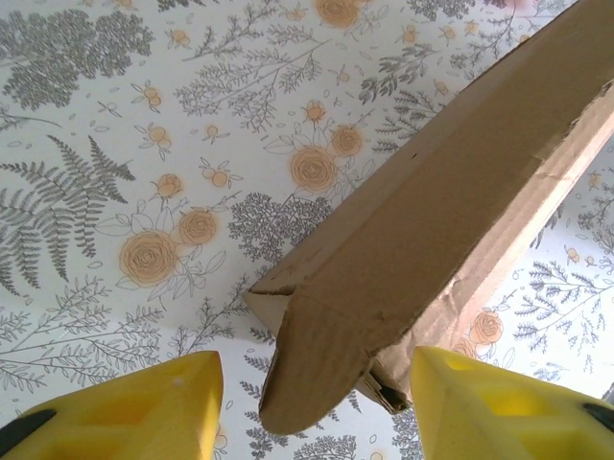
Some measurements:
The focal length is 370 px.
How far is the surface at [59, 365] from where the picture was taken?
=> 0.246 m
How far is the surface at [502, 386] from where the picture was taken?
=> 0.070 m
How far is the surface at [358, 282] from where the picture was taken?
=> 0.106 m
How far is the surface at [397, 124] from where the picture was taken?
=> 0.345 m
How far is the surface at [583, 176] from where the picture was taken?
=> 0.375 m
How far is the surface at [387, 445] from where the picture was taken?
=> 0.276 m
